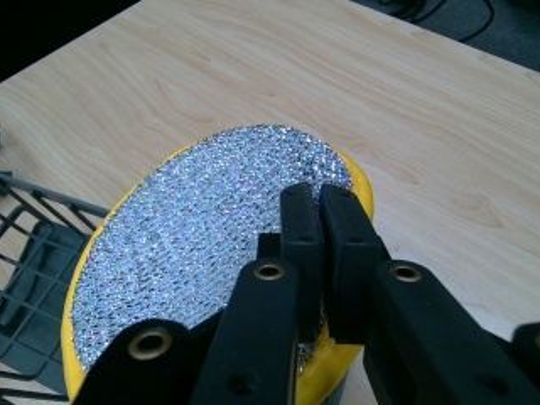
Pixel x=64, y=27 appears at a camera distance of 24 inches.
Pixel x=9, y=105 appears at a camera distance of 16 inches.
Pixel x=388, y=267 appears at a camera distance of 3 inches.
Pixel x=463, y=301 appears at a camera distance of 9 inches.
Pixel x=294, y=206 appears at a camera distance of 4 inches.
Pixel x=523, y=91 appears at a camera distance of 13 inches.
